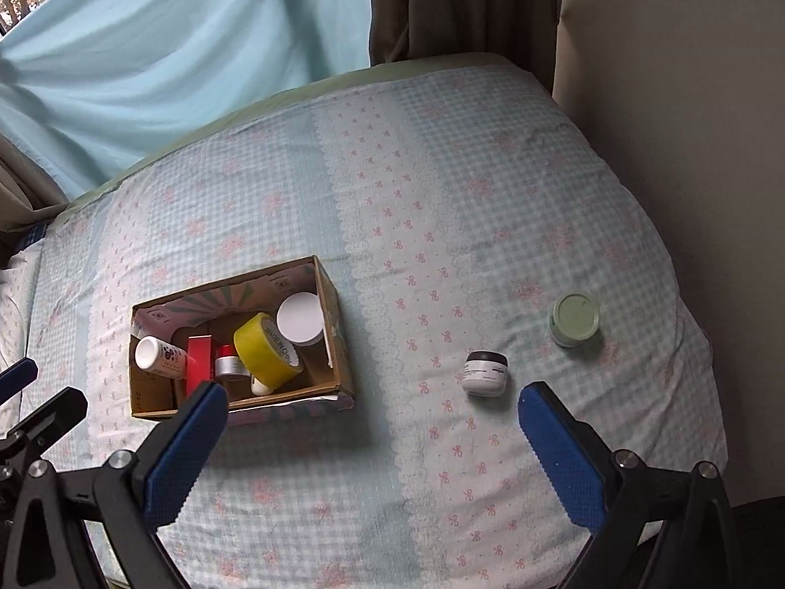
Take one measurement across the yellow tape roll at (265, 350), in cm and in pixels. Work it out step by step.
Real size ≈ 8.9 cm
Opposite edges: (244, 324), (288, 380)
Size in the image = sqrt((288 - 244)^2 + (380 - 324)^2) = 71 px
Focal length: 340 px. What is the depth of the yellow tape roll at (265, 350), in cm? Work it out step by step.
Depth = focal length * real size / size in the image = 340 * 8.9 / 71 = 42.6 cm
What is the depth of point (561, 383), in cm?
39.0
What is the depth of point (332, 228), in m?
0.544
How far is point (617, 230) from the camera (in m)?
0.452
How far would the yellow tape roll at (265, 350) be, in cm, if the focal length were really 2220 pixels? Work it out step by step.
Depth = focal length * real size / size in the image = 2220 * 8.9 / 71 = 278.3 cm
